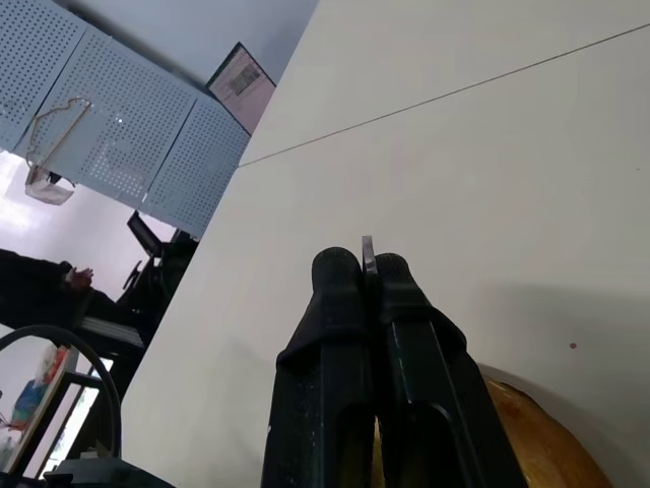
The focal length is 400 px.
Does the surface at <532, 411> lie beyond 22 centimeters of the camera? No.
